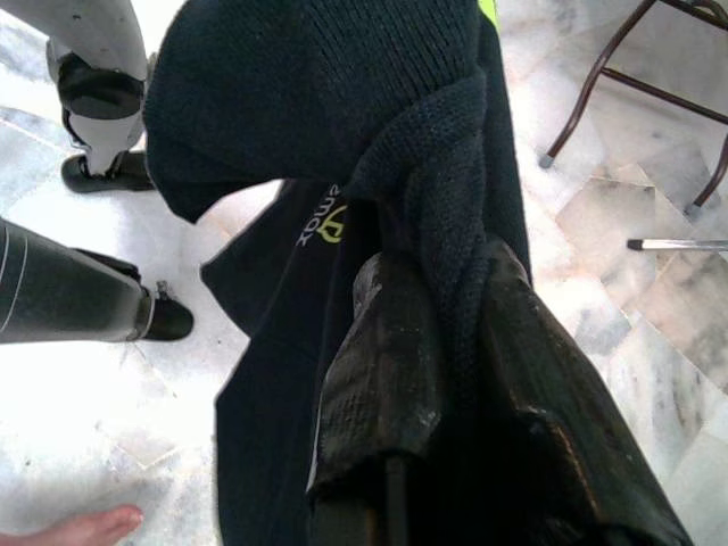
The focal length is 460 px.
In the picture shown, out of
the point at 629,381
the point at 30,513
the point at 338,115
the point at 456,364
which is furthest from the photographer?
the point at 629,381

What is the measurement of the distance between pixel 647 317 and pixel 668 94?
0.482 m

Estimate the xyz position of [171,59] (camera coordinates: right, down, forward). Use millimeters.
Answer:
(-50, -54, 118)

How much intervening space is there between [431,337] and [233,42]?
3.22 inches

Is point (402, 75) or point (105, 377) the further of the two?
point (105, 377)

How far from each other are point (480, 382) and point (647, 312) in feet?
3.801

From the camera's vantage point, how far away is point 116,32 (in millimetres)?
356

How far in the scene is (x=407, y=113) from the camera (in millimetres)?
75

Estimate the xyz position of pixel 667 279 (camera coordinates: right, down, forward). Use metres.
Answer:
(0.697, 0.024, 1.064)

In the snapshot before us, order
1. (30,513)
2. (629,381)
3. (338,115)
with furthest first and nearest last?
(629,381)
(30,513)
(338,115)

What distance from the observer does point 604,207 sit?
1043 millimetres

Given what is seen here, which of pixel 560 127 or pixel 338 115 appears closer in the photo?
pixel 338 115

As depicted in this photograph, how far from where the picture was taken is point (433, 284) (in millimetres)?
68

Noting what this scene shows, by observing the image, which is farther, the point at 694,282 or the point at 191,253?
the point at 694,282

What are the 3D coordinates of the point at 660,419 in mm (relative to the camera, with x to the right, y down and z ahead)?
(642, 328, 1005)

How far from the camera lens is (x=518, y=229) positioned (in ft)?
0.342

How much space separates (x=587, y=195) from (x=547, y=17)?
428 millimetres

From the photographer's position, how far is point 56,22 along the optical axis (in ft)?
1.052

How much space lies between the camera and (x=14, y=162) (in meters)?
0.733

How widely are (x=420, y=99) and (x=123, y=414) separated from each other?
79.2cm

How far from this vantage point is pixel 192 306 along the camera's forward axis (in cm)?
76.7

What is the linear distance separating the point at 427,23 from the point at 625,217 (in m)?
1.143

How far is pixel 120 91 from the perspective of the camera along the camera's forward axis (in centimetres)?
41.2
